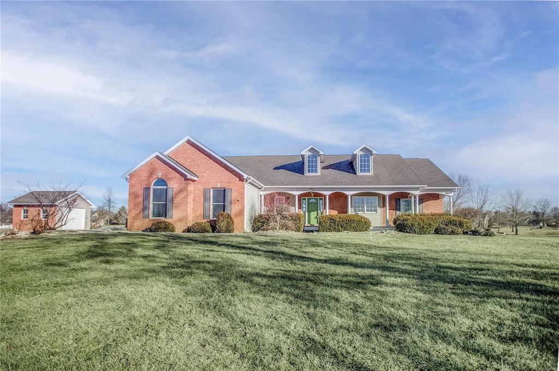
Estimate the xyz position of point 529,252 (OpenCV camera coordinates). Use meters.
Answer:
(7.43, 1.99, 10.23)

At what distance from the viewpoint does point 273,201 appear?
22344mm

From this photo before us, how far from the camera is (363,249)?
33.5 feet

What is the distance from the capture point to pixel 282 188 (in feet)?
77.5

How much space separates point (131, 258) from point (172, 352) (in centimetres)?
527

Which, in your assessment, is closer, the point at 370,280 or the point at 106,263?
the point at 370,280

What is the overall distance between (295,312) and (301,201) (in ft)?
65.7

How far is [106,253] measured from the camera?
29.7ft

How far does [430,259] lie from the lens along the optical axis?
8766 mm

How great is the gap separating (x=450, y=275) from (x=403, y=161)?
67.4 ft

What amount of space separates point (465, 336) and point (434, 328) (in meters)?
0.36

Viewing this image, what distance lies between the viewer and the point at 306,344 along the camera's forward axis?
13.4 feet

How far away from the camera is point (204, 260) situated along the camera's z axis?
27.2 ft

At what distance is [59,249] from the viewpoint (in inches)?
380

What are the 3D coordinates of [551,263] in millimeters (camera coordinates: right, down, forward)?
(6602, 1894, 8359)

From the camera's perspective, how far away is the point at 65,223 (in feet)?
51.5

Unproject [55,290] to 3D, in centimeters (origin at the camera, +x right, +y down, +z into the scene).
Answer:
(-397, 186, 610)

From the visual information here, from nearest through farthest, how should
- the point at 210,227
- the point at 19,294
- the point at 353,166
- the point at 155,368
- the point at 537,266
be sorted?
1. the point at 155,368
2. the point at 19,294
3. the point at 537,266
4. the point at 210,227
5. the point at 353,166

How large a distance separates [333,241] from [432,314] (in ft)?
23.9

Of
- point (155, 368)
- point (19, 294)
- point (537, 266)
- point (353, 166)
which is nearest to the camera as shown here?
point (155, 368)

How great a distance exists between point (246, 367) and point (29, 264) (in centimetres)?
712

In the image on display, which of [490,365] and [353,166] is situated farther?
[353,166]

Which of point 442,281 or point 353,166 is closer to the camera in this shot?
point 442,281
